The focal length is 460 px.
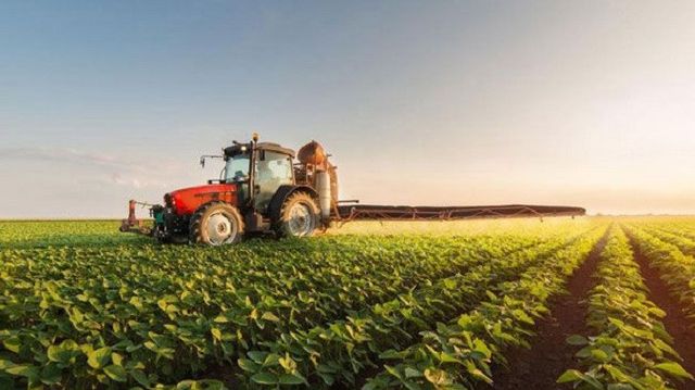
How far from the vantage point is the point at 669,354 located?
4867 mm

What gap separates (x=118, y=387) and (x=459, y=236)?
13.6m

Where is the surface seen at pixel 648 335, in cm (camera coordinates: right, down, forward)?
(245, 114, 377)

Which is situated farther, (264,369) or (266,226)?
(266,226)

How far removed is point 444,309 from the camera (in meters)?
5.61

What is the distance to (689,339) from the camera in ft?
18.2

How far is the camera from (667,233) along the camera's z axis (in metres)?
23.1

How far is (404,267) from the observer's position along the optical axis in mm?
7879

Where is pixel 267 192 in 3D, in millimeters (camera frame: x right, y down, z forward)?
(-2066, -56, 12000)

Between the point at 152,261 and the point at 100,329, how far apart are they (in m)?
4.01

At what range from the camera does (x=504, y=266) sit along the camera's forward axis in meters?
8.55

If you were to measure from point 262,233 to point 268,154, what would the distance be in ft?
7.12

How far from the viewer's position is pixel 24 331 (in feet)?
12.1

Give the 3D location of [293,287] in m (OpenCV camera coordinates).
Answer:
(-0.70, 1.21, 6.06)

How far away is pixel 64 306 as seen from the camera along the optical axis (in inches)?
174

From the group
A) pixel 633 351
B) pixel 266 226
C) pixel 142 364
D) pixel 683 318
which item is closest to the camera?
pixel 142 364

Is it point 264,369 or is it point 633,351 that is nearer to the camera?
point 264,369

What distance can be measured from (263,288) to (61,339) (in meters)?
2.06

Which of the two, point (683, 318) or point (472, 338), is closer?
point (472, 338)

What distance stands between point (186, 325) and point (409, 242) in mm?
8825

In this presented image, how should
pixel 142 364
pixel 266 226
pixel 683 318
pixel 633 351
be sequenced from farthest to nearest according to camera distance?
1. pixel 266 226
2. pixel 683 318
3. pixel 633 351
4. pixel 142 364

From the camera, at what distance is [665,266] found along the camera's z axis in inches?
384

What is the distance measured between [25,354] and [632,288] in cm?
721
